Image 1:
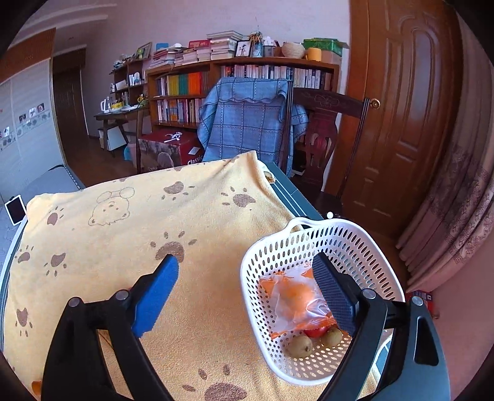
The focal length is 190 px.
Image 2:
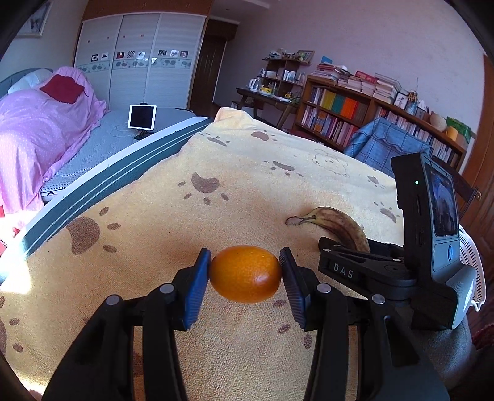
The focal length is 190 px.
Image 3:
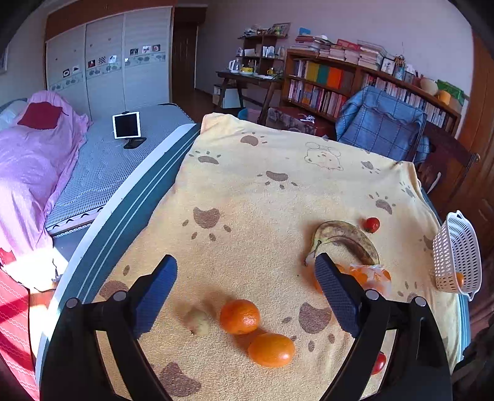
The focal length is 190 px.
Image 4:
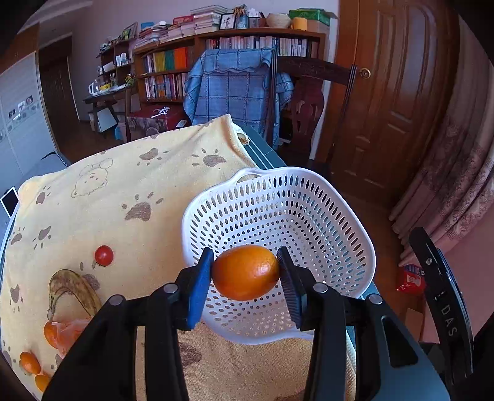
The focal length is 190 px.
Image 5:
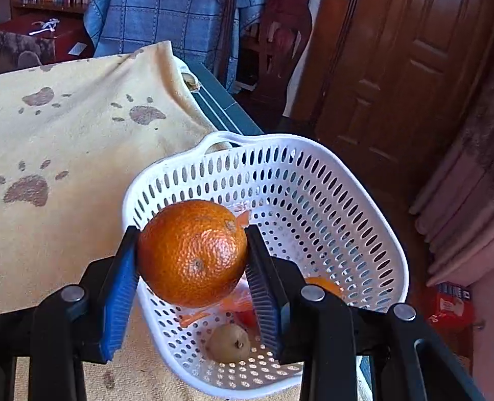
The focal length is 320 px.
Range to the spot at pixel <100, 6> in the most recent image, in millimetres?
880 millimetres
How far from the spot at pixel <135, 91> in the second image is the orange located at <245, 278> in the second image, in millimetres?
3691 millimetres
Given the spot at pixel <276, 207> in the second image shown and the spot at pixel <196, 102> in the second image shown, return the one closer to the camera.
the spot at pixel <276, 207> in the second image shown
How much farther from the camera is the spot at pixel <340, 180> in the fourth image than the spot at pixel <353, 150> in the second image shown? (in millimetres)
232 millimetres
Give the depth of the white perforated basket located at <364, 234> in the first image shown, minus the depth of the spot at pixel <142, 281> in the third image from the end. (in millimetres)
120 millimetres
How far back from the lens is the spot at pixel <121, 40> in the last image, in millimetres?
963 millimetres
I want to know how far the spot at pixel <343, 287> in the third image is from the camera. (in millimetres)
74 millimetres
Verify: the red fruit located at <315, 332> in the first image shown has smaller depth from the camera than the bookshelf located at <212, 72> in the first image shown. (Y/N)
Y
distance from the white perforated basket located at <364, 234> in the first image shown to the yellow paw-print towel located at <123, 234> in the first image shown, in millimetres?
361 millimetres
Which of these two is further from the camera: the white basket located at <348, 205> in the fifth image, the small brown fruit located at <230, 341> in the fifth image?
the white basket
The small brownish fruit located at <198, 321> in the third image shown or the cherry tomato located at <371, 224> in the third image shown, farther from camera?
the cherry tomato
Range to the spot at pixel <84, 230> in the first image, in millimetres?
266 millimetres
